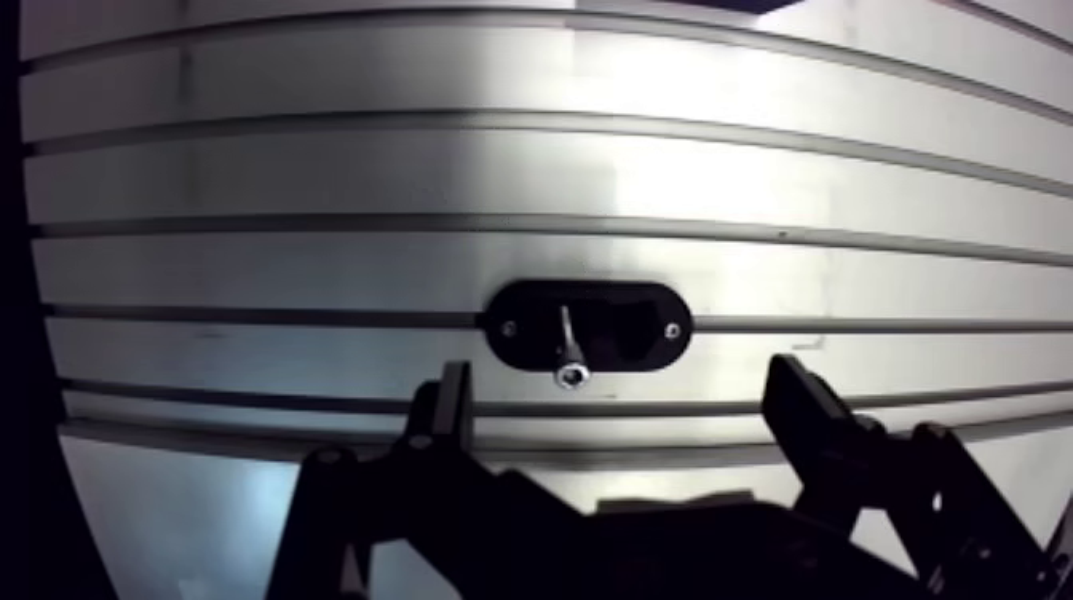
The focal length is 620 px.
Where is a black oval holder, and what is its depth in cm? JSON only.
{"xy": [623, 327], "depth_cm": 29.6}
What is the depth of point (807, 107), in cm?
27.7
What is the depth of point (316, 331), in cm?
30.8
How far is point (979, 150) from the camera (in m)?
0.282
